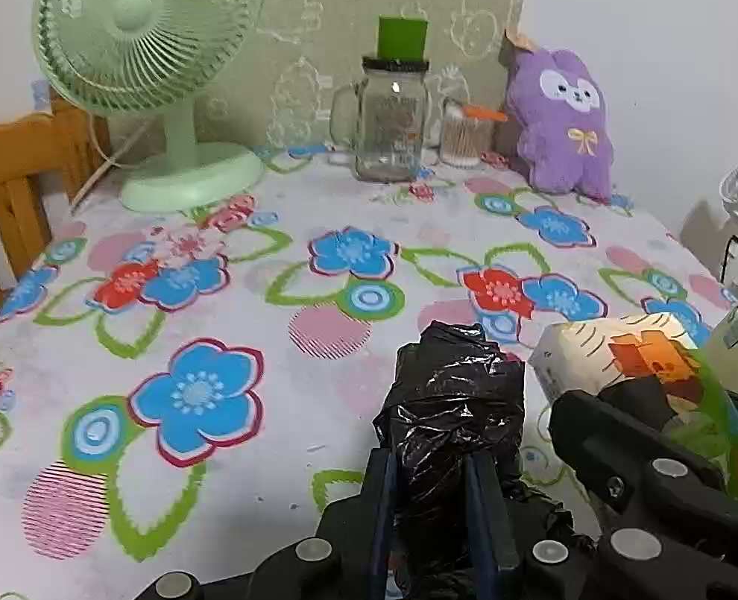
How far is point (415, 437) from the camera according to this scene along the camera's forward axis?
119 mm

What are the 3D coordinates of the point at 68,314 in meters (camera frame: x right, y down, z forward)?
(-0.239, 0.005, 0.306)

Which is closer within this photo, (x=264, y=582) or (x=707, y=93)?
(x=264, y=582)

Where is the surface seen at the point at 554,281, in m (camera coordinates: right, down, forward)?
(0.153, -0.017, 0.360)

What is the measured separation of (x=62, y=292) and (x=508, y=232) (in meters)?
0.409

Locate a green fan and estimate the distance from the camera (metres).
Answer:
(152, 32), 0.301 metres

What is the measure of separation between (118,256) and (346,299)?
0.724ft

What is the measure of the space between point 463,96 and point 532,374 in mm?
461

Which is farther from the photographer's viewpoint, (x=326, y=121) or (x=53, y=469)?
(x=326, y=121)

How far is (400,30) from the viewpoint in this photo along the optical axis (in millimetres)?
416

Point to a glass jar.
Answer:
(393,122)

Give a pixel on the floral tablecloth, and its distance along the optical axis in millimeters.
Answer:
(242, 300), 324 millimeters

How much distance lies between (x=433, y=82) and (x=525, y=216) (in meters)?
0.252

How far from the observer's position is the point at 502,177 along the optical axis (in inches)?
21.57

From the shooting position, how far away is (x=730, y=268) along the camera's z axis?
625 mm

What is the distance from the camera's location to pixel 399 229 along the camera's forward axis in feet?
1.356

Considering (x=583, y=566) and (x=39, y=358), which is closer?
(x=583, y=566)

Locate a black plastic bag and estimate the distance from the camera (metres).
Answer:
(457, 412), 0.124 metres

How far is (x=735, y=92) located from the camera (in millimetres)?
578

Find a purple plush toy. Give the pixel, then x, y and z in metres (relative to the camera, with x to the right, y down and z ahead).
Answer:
(561, 122), at (0.226, -0.222, 0.495)

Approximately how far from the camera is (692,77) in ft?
1.860

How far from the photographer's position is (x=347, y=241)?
1.281 feet
